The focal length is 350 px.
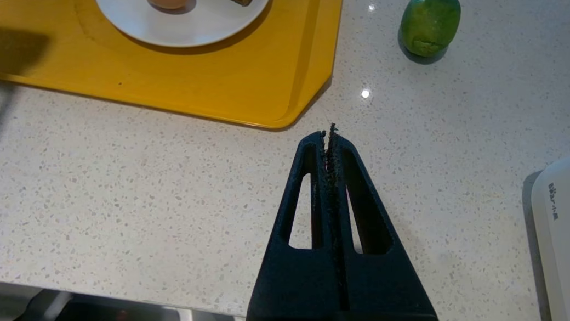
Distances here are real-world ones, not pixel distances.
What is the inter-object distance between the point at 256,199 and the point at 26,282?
0.617 ft

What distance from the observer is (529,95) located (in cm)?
33.8

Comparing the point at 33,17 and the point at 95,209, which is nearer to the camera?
the point at 95,209

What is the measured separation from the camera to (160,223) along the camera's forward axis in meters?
0.291

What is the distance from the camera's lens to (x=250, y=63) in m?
0.353

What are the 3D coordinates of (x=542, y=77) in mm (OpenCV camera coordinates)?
(258, -83, 345)

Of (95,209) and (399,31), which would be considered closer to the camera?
(95,209)

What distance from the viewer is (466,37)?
0.365 metres

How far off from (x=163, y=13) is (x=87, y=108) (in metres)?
0.124

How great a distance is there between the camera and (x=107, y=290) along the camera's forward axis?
272mm

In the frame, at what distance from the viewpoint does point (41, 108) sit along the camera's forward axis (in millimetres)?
330

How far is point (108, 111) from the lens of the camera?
331mm

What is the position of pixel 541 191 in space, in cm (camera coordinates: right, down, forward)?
(20.8, 2.5, 28.0)

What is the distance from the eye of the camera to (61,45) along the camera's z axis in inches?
14.23

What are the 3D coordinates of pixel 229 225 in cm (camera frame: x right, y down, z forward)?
(-4.5, 5.3, 29.1)

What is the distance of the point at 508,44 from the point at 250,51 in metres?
0.268

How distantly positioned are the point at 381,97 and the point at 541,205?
0.526 feet

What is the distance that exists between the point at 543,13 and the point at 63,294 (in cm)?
54.4

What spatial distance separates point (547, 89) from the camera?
340 mm

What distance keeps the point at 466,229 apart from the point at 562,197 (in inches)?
2.86
